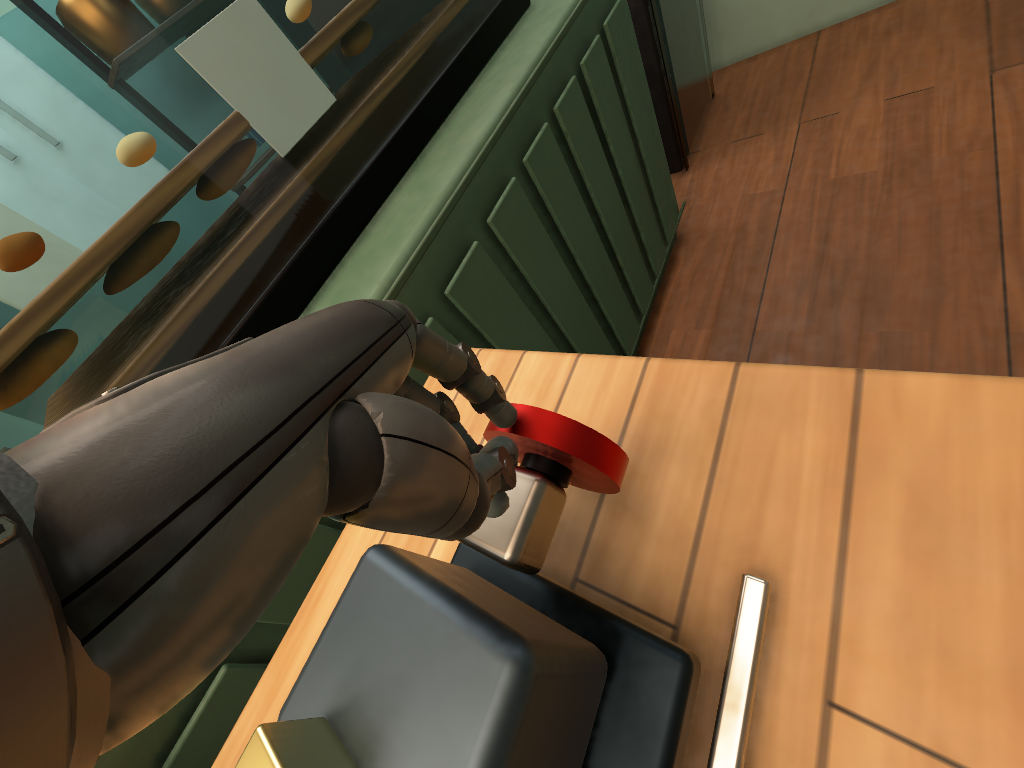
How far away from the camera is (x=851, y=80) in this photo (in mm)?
1595

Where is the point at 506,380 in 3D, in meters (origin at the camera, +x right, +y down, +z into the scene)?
(-0.007, -0.004, 0.477)

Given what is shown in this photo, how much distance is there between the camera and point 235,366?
0.073 metres

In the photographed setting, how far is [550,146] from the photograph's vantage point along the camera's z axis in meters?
0.835

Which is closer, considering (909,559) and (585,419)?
(909,559)

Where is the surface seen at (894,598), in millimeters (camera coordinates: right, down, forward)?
(218, 122, 216)

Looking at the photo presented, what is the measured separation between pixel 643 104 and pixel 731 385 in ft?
4.004

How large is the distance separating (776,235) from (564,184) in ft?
3.234

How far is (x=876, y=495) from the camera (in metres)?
0.243

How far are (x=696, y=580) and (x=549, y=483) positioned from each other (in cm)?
13.4

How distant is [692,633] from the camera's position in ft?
0.834

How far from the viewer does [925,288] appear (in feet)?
3.445

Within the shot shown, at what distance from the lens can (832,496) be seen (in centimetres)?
25.4

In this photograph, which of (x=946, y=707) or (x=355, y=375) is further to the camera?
(x=946, y=707)

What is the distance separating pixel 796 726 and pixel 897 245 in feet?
4.948

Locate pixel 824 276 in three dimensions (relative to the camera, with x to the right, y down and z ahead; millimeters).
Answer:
(1003, -345, 1216)

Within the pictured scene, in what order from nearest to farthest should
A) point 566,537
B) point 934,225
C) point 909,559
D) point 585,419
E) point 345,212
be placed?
point 909,559 < point 566,537 < point 585,419 < point 345,212 < point 934,225

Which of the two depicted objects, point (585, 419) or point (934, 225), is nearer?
point (585, 419)

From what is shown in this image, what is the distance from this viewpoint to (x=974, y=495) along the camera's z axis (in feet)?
0.724

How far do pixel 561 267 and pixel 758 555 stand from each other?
0.768 m

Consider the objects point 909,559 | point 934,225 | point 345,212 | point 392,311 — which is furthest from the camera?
point 934,225

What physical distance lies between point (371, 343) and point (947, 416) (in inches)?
13.81

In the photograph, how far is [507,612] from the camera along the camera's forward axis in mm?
210
